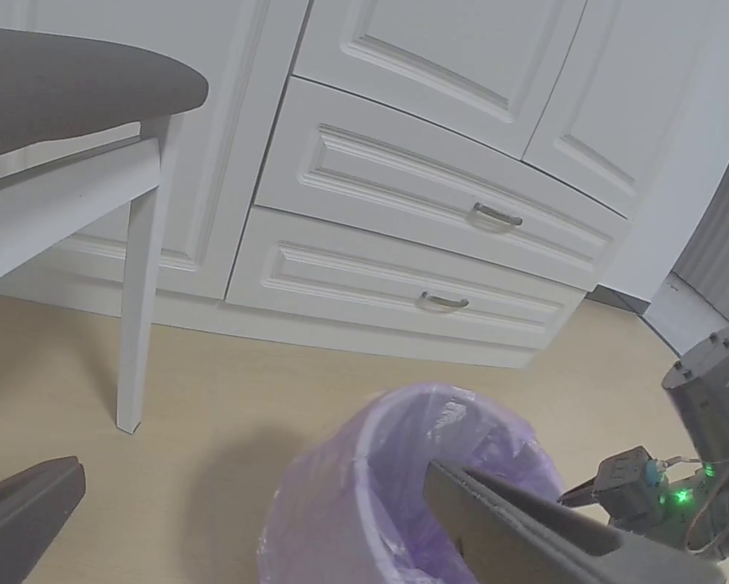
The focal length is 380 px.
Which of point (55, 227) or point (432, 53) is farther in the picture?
point (432, 53)

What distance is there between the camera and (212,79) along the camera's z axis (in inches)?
15.66

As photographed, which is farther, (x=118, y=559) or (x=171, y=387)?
(x=171, y=387)

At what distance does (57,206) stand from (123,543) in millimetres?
375

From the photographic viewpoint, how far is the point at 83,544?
28.6 cm

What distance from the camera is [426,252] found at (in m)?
0.664

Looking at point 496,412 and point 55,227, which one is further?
point 496,412

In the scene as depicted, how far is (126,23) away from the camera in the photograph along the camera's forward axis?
0.320 m

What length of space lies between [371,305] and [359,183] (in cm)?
23.9

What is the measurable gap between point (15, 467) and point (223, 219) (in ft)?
1.425

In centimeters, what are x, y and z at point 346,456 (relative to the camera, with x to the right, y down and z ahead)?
(-0.9, 11.8, 26.6)

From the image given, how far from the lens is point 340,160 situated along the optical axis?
0.513 m

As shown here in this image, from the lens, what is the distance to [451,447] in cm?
38.6

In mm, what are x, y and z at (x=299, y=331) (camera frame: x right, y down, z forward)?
(-118, 74, 700)

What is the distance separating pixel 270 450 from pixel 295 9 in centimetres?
57.8

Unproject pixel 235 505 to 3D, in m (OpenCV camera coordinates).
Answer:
(-0.146, 0.268, 0.418)

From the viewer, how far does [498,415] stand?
0.384m

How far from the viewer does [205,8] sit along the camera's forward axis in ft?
1.136

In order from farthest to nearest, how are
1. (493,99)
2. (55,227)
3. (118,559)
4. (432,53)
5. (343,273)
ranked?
(343,273) > (493,99) > (432,53) > (118,559) > (55,227)

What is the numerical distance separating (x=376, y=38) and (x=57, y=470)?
1.733 ft

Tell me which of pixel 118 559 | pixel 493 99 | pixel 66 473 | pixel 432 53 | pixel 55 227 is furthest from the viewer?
pixel 493 99

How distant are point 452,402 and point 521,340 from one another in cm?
61.0

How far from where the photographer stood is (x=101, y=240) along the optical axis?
0.465 m
